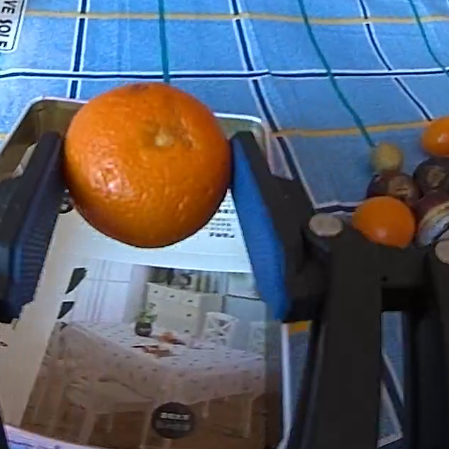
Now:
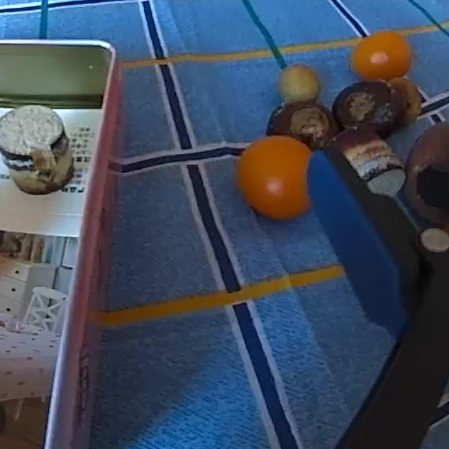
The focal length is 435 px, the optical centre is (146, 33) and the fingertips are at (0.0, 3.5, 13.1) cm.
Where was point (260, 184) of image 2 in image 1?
[372, 232]
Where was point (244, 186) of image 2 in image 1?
[360, 234]
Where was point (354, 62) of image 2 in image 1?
[424, 141]
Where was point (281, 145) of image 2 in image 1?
[386, 203]
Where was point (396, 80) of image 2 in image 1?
out of view
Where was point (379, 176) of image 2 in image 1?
out of view
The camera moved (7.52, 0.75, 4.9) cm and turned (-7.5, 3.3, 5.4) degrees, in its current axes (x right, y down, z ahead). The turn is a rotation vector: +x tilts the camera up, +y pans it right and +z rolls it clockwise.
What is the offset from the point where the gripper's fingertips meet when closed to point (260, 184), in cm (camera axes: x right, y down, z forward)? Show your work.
In image 1: (372, 232)
Lens distortion: too large to triangulate
Estimated depth ≈ 16.8 cm
Right of the camera ≈ 4.7 cm
Down from the camera ≈ 6.2 cm
From the fingertips = (right, down, depth) - fingertips = (4.7, 6.2, 16.8) - (0.0, 3.5, 13.1) = (4.7, 2.7, 3.7) cm
Between the fingers? no
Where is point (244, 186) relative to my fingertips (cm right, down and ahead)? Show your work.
In image 1: (360, 234)
Lens distortion: too large to triangulate
Estimated depth ≈ 17.4 cm
Right of the camera ≈ 4.2 cm
Down from the camera ≈ 6.5 cm
From the fingertips = (right, down, depth) - fingertips = (4.2, 6.5, 17.4) - (0.0, 3.5, 13.1) = (4.2, 3.0, 4.3) cm
Between the fingers? no
